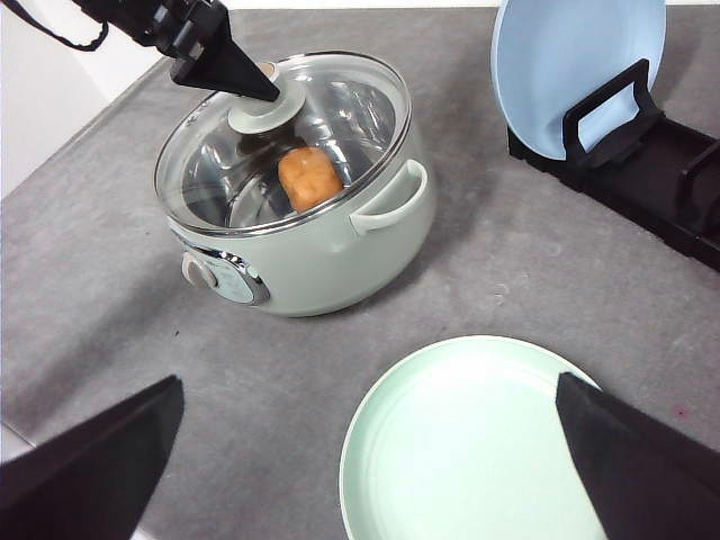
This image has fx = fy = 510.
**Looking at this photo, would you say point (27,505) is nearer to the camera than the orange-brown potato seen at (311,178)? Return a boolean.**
True

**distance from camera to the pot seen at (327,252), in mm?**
Around 403 mm

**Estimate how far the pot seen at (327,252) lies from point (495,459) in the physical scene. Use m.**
Around 0.197 m

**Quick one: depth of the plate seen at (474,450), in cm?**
Around 37.0 cm

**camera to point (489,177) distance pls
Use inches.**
Around 21.3 in

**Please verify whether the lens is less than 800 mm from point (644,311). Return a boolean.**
True

